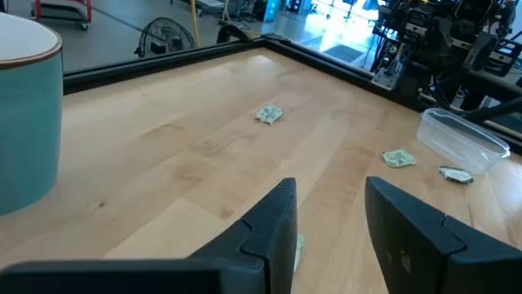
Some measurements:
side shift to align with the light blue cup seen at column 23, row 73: 17.6 cm left.
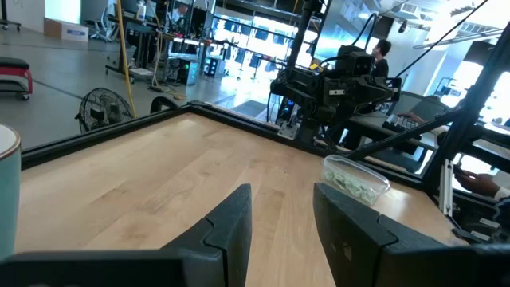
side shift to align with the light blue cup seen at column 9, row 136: 21.0 cm left.
